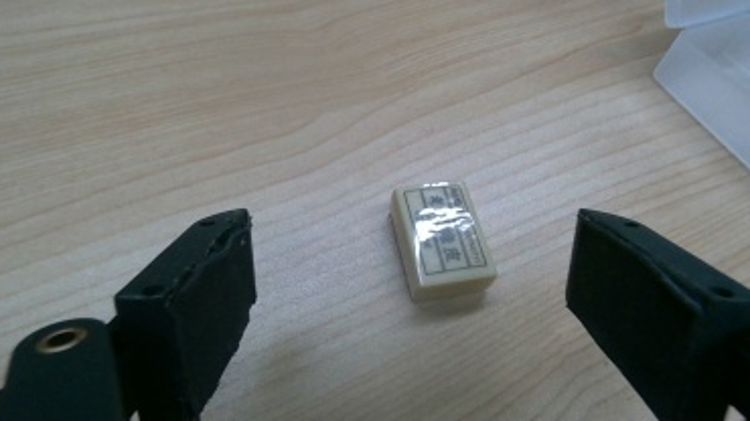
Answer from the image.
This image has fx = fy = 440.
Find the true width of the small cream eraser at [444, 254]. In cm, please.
2.4 cm
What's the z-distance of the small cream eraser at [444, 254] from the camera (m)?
0.121 m
